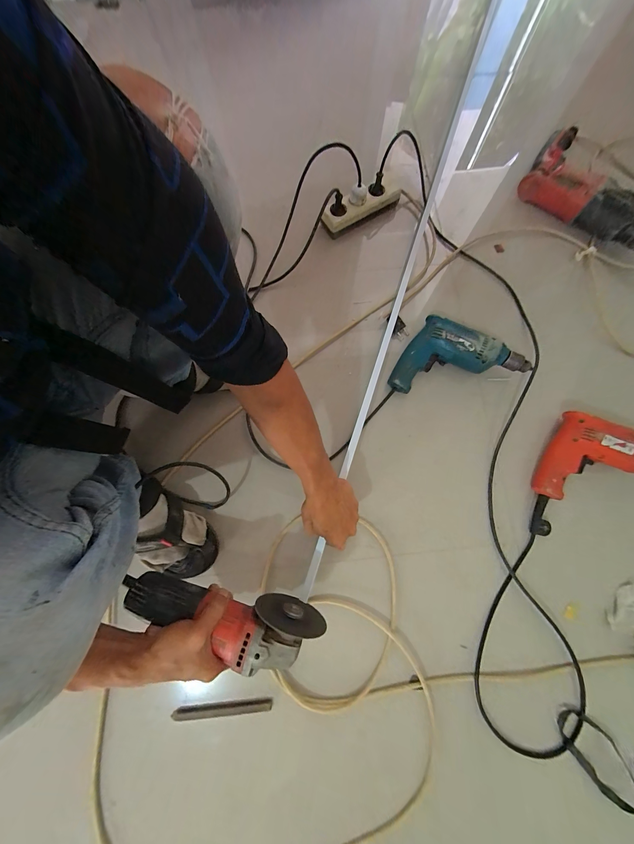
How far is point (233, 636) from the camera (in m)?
0.342
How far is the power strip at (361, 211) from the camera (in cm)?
61.0
